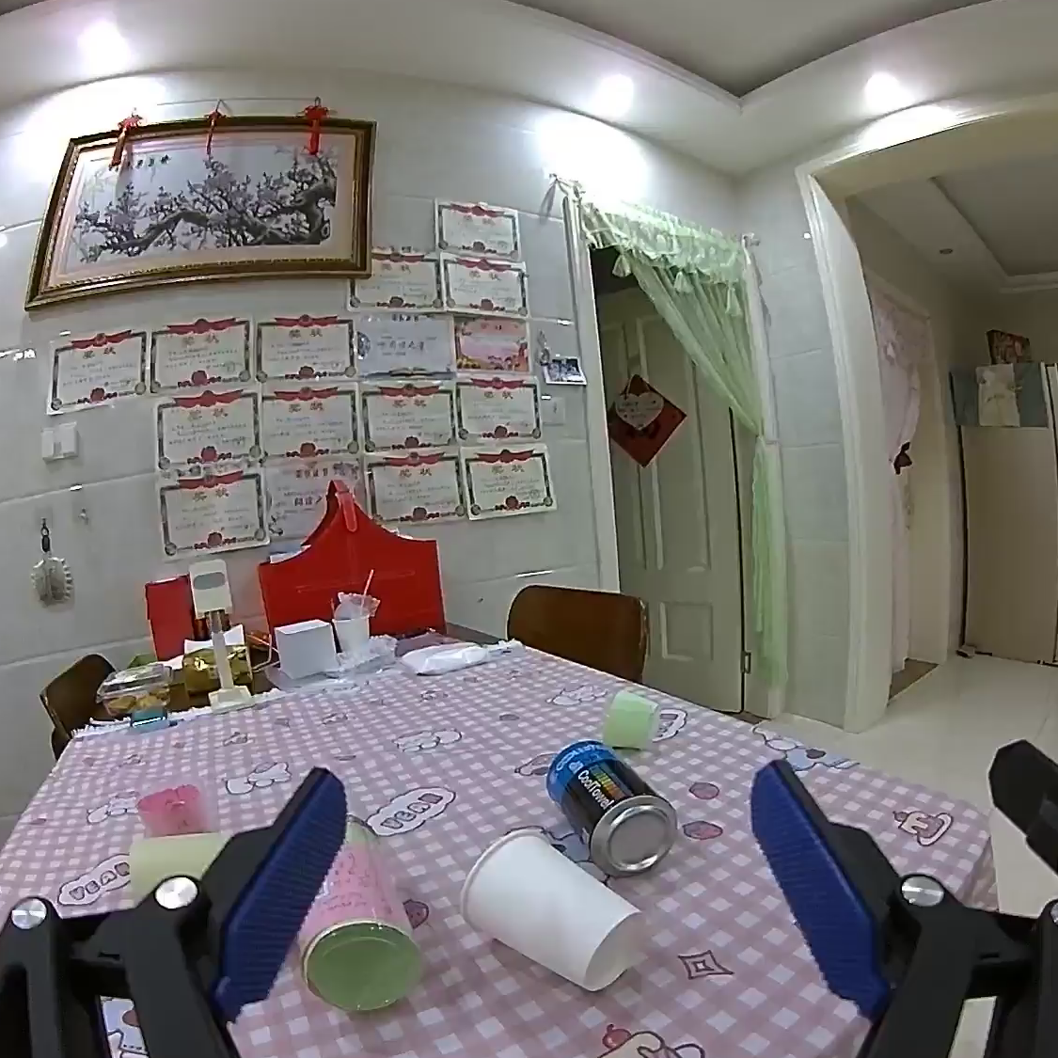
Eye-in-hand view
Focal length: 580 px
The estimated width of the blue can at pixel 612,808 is 5.9 centimeters.
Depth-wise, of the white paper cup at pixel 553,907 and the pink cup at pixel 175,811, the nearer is the white paper cup.
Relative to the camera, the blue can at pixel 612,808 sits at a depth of 36.4 centimeters.
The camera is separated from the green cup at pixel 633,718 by 57.1 centimeters.
